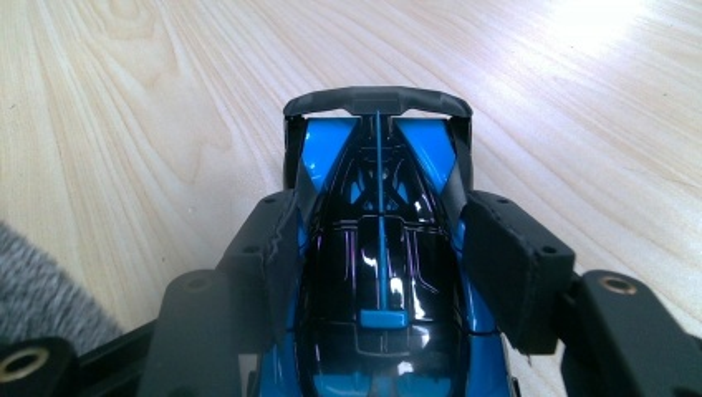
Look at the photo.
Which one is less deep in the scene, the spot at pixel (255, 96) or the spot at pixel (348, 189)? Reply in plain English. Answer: The nearer one is the spot at pixel (348, 189).
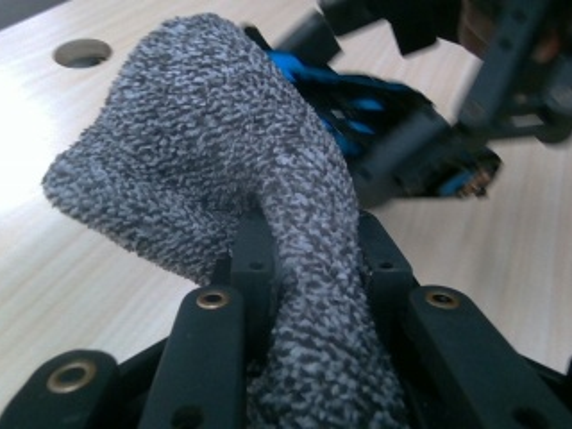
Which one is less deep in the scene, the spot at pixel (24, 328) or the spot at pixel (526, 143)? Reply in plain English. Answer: The nearer one is the spot at pixel (24, 328).
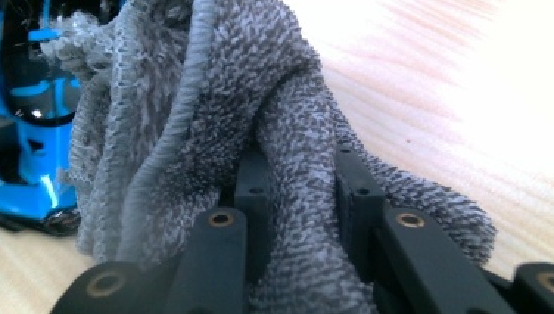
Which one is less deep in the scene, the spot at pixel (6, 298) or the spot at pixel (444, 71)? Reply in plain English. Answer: The nearer one is the spot at pixel (6, 298).
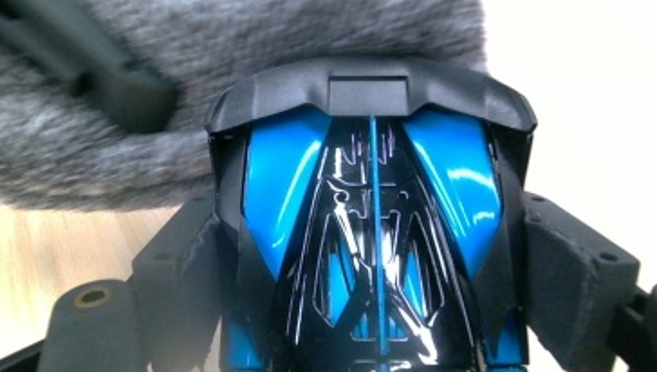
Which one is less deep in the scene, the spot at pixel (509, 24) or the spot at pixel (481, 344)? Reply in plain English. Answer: The nearer one is the spot at pixel (481, 344).
